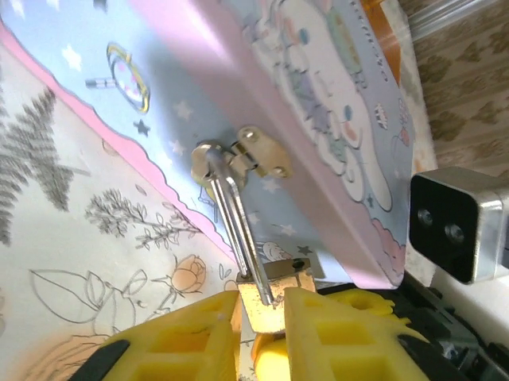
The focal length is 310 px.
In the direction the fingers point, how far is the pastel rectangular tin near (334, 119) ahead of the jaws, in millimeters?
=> 44 mm along the approach axis.
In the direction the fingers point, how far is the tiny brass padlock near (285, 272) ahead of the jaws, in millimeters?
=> 20 mm along the approach axis.
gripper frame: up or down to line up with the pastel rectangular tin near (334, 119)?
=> Go up.
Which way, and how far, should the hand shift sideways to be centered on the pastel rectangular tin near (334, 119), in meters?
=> Just about 0.026 m to the right.
